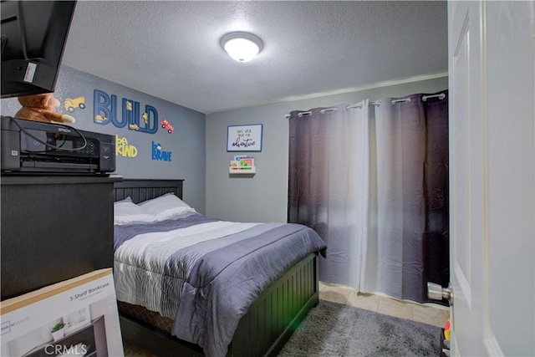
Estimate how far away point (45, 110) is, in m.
0.926
